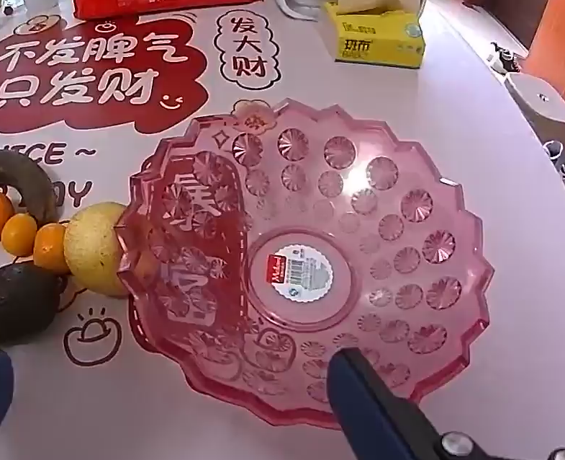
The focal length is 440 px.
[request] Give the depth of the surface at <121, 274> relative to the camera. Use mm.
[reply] 260mm.
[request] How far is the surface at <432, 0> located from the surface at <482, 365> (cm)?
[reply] 306.3cm.
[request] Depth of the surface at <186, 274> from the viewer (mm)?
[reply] 315mm.
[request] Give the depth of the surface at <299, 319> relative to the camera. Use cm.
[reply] 33.8cm.
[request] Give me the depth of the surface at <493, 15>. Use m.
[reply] 2.776m.
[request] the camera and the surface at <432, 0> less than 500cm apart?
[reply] Yes.
